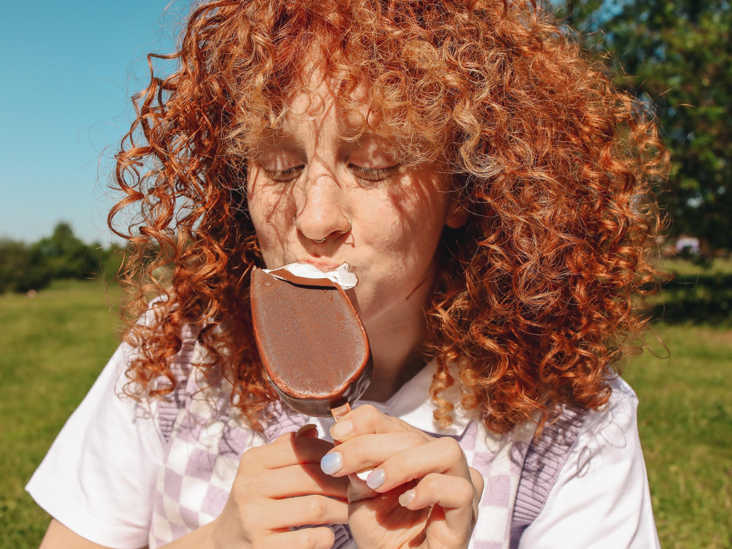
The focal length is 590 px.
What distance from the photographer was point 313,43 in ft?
4.35

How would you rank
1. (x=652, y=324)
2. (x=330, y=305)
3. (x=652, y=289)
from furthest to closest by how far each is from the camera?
(x=652, y=324), (x=652, y=289), (x=330, y=305)

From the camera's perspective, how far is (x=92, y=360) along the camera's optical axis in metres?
8.31

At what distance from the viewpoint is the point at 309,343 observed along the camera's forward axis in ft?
4.08

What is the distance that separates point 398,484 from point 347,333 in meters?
0.32

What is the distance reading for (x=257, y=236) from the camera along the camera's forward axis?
58.5 inches

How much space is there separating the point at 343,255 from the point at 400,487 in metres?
0.50

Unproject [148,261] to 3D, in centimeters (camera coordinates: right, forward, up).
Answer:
(-63, 170, 4)

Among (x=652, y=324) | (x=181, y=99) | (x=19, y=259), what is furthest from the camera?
(x=19, y=259)

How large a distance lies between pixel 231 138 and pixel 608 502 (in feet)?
4.23

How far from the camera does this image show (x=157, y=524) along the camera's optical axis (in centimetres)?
166

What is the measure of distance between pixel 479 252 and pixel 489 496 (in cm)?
63

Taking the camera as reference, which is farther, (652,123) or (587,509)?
(652,123)

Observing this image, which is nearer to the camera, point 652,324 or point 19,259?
point 652,324

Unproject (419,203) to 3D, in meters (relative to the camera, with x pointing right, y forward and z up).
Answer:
(0.12, 1.38, 0.16)

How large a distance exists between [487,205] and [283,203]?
52 cm

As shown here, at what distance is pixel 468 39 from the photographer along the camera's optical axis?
4.53ft

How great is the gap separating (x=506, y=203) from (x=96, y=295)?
82.0 feet

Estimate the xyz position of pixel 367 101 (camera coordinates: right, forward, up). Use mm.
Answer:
(3, 1280, 374)

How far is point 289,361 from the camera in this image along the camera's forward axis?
4.02ft

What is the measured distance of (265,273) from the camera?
4.27ft

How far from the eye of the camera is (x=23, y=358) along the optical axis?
851 centimetres

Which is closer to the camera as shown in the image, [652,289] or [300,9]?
[300,9]
